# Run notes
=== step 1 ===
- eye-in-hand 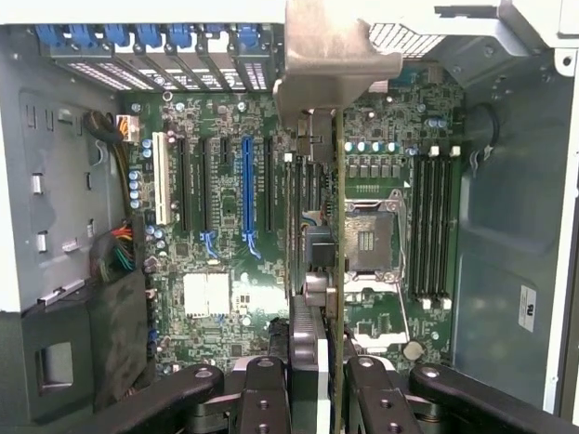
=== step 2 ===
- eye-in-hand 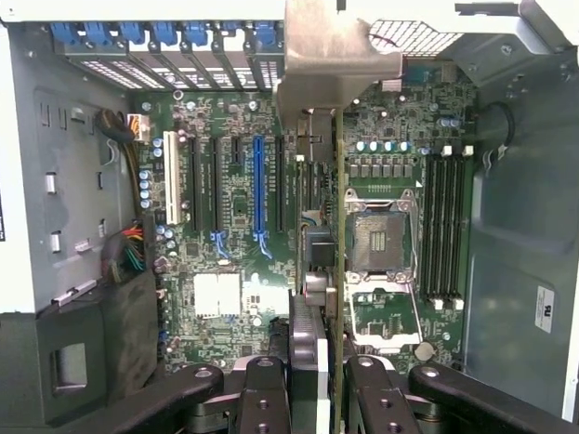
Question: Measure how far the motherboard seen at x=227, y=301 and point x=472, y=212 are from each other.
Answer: about 255 millimetres

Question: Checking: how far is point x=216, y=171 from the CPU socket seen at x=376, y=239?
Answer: about 167 millimetres

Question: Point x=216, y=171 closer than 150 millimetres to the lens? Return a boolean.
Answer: false

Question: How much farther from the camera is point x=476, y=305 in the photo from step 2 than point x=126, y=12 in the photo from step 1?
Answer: 152 millimetres

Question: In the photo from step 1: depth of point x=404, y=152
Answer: about 351 millimetres

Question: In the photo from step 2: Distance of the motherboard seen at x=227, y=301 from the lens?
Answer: about 359 millimetres

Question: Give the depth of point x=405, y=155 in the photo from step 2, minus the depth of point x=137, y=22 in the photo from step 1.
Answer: 153 millimetres

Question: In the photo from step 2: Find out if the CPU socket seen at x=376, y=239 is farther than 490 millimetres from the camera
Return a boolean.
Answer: false

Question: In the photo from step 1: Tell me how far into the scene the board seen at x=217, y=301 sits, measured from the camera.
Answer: about 361 millimetres

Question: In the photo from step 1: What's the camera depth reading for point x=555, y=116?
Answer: about 218 millimetres

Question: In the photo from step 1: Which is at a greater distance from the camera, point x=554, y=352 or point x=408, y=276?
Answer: point x=408, y=276

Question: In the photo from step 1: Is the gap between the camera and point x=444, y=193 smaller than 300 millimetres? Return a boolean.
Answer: false

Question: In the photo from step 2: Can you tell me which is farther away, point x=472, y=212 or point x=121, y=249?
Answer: point x=472, y=212

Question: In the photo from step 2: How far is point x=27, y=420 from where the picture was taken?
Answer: about 221 millimetres

